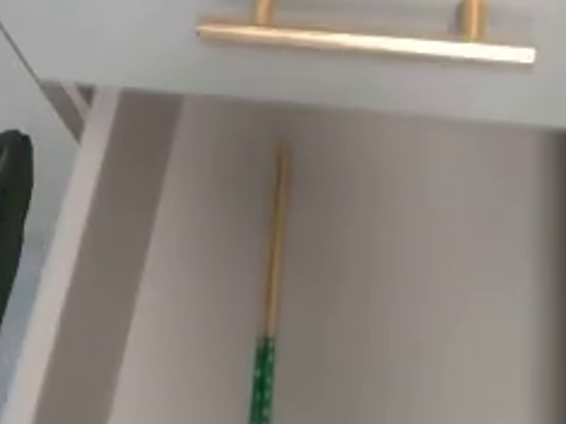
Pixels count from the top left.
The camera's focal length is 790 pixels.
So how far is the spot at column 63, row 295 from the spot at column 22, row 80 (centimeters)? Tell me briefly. Straight line: 12.3 cm.
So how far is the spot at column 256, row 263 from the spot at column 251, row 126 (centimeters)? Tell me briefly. Straight line: 10.7 cm.
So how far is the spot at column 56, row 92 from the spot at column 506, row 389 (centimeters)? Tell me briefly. Straight line: 33.2 cm.
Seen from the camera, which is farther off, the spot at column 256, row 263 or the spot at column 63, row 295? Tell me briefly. Probably the spot at column 256, row 263.
